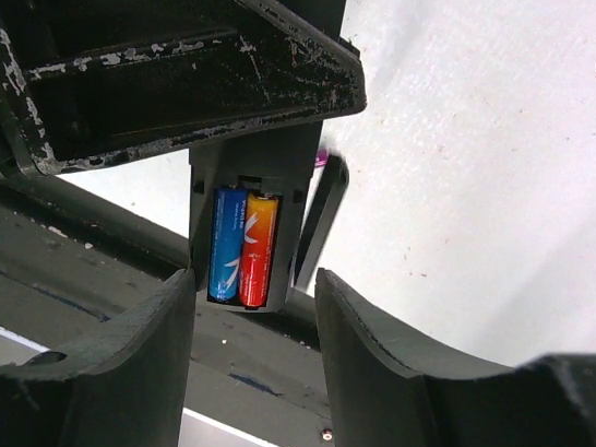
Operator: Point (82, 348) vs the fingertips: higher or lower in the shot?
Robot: lower
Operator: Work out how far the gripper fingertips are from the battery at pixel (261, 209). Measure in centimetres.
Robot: 2.9 centimetres
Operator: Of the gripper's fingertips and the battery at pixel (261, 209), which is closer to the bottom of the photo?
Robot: the gripper's fingertips
